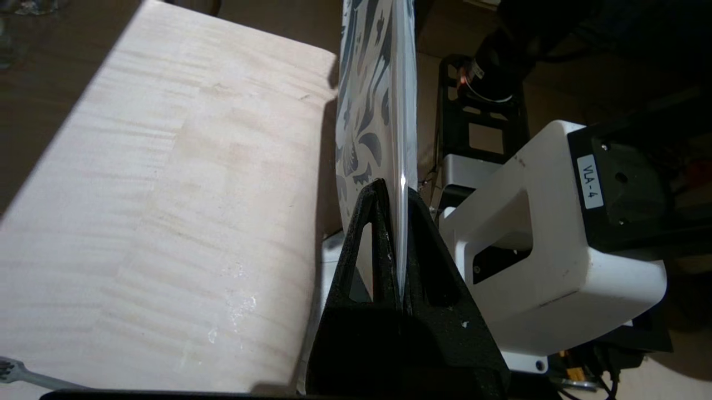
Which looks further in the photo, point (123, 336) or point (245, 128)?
point (245, 128)

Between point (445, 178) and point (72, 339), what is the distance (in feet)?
1.435

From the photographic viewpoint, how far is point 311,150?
31.6 cm

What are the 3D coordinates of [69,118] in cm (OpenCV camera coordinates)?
(-21.9, -6.7, 27.3)

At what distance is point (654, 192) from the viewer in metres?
0.233

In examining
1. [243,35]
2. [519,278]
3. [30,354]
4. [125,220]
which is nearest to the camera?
[30,354]

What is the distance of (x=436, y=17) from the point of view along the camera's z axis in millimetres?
1401

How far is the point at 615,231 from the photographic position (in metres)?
0.218

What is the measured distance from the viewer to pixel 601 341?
16.21 inches

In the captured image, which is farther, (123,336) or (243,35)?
(243,35)

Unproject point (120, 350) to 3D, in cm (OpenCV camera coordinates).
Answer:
(-14.4, 8.8, 21.8)

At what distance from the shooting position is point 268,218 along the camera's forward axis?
27.9cm

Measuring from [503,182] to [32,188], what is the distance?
379 millimetres

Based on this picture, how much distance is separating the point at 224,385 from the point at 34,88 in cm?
26.7

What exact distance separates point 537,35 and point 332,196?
0.372 metres

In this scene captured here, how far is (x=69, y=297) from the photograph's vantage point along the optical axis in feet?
0.733

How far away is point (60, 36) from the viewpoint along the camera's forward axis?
300 mm

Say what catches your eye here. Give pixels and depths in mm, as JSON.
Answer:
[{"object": "bag", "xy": [367, 111], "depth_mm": 150}]
